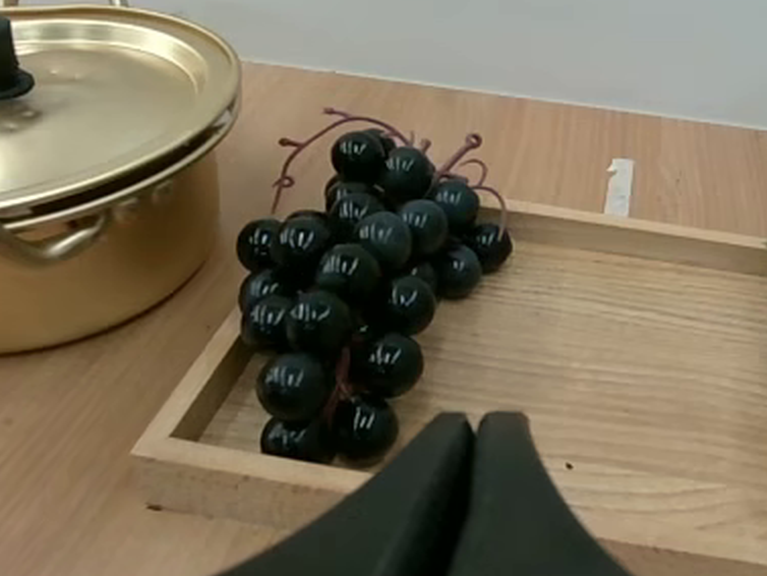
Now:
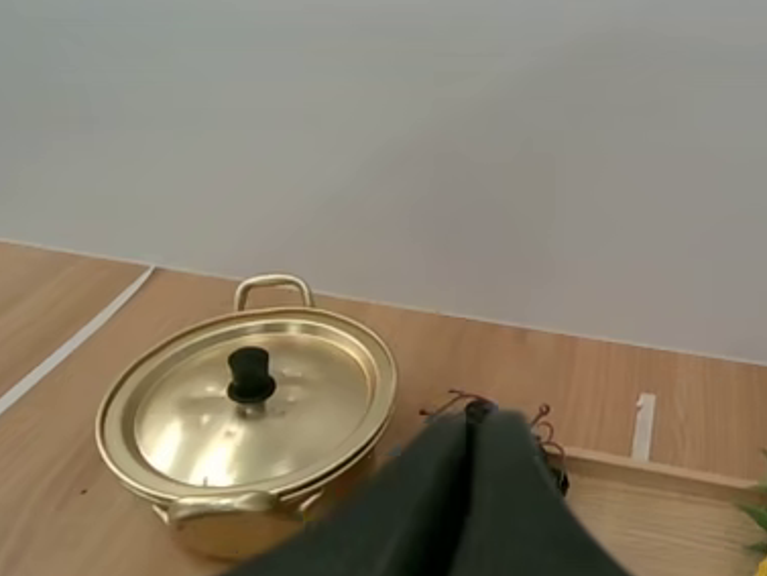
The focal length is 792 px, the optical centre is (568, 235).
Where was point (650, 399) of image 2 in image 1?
[626, 165]
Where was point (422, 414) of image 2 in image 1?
[299, 177]
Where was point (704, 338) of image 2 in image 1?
[697, 95]
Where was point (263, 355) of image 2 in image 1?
[0, 22]
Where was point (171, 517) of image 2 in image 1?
out of view
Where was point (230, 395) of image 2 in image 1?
out of view
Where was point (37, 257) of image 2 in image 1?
out of view
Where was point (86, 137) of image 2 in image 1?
out of view
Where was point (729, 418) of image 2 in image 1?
[735, 185]
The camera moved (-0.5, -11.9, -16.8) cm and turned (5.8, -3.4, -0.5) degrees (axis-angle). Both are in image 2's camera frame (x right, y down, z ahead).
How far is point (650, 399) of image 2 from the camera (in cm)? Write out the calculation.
Same point in image 1: (626, 165)
Lens distortion: small
Without the rotation = (626, 165) rotated by (-5.8, 3.4, 0.5) degrees = (674, 246)
Disparity in y = 246 - 399 = -153 px
Pixels from centre = 246 - 235 = 11 px
Depth = (focal length * move down - pixels from centre * move ahead) / disparity = (792 * (-11.9) - 11 * (-16.8)) / (-153) = (-9424.8 - (-184.8)) / (-153) = -9240 / (-153) = 60.4 cm
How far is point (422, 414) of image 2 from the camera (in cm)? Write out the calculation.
Same point in image 1: (299, 177)
Lens distortion: small
Without the rotation = (299, 177) rotated by (-5.8, 3.4, 0.5) degrees = (351, 256)
Disparity in y = 256 - 414 = -158 px
Pixels from centre = 256 - 235 = 21 px
Depth = (focal length * move down - pixels from centre * move ahead) / disparity = (792 * (-11.9) - 21 * (-16.8)) / (-158) = (-9424.8 - (-352.8)) / (-158) = -9072 / (-158) = 57.4 cm
